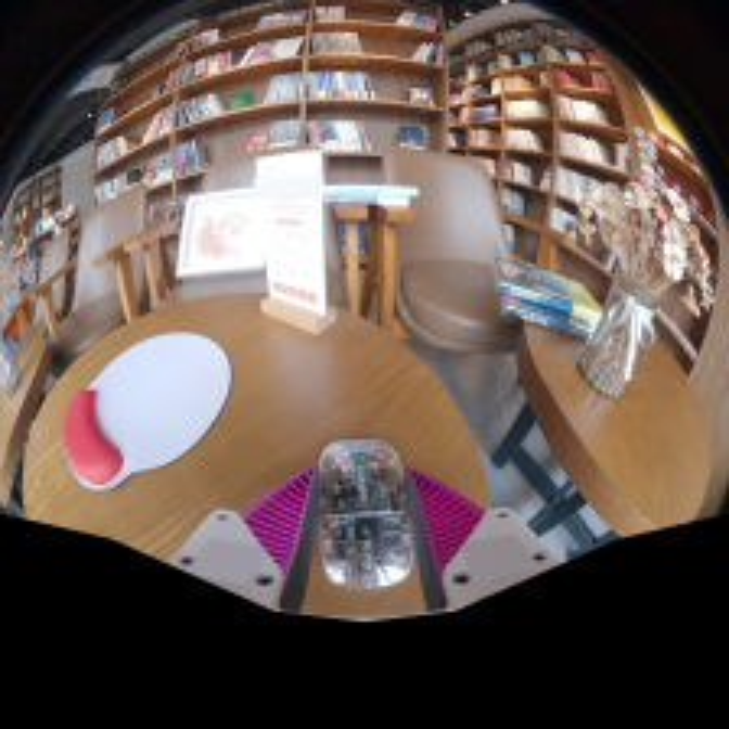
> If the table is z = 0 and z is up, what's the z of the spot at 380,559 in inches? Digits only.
2.4
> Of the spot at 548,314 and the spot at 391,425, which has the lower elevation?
spot at 391,425
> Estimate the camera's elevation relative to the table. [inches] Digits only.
7.9
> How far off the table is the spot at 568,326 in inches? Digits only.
0.6
